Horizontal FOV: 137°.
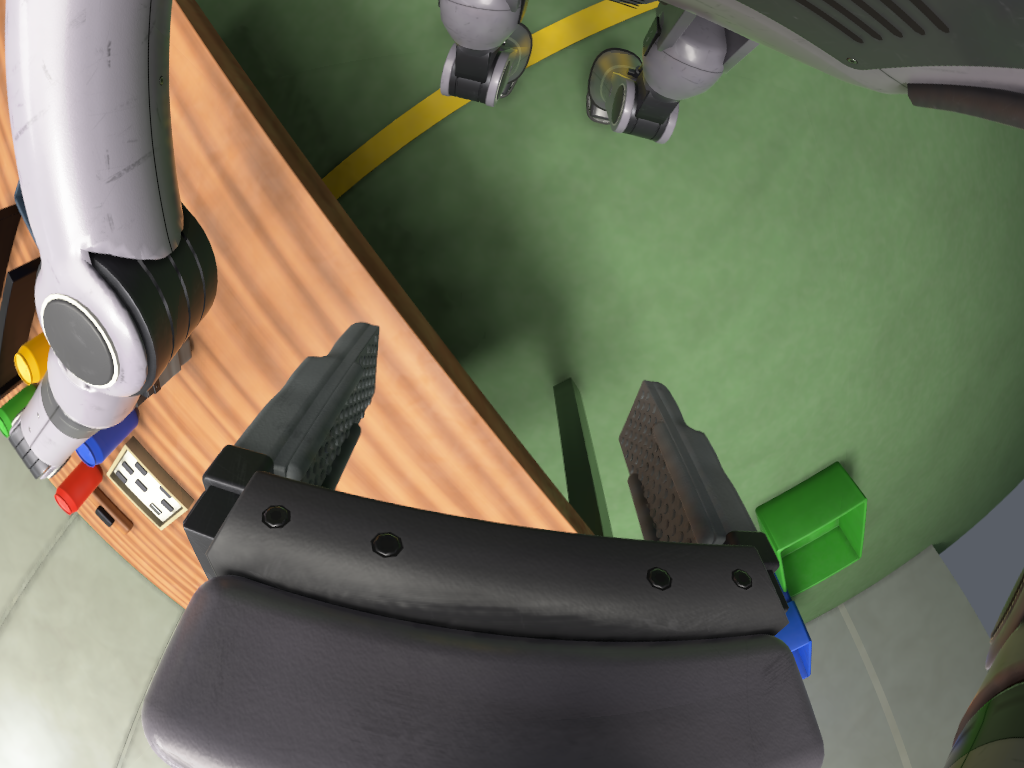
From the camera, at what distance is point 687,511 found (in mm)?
98

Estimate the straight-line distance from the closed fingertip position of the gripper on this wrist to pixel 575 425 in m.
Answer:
1.067

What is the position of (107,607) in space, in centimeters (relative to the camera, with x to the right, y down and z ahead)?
(-317.9, 175.7, 195.2)

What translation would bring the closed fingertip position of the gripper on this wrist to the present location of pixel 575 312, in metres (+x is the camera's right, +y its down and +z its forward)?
(0.199, -0.223, 1.156)

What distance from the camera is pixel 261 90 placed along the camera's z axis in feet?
3.054

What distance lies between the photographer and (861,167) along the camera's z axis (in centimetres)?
99.6

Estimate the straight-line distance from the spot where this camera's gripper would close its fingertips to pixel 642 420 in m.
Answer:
0.049

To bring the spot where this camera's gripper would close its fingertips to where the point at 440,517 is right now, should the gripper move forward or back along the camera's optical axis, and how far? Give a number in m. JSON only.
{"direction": "back", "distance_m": 0.089}

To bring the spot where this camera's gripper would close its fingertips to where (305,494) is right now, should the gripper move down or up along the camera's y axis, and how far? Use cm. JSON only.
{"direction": "down", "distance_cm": 1.7}

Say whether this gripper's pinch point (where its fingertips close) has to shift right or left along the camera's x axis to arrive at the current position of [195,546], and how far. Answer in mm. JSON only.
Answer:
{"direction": "left", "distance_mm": 57}

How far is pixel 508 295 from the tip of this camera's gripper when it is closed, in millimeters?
1162

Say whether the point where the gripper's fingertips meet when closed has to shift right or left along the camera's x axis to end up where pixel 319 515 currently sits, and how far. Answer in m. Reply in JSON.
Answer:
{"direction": "left", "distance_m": 0.028}

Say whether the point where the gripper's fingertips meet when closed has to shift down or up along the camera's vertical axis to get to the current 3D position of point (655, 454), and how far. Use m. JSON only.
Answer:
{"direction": "down", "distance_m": 0.022}

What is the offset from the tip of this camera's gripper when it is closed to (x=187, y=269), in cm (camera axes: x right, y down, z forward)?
(-15.0, -5.4, 0.2)

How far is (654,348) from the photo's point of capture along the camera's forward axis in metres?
1.367

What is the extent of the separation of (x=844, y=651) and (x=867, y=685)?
0.374 metres

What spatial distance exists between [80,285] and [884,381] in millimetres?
2266

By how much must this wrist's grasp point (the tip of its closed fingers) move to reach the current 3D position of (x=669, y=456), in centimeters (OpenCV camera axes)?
(4.6, 2.0, -3.9)

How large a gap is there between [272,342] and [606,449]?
1.340 metres

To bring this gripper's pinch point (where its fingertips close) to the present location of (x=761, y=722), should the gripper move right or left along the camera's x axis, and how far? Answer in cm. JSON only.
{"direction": "right", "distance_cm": 3.6}
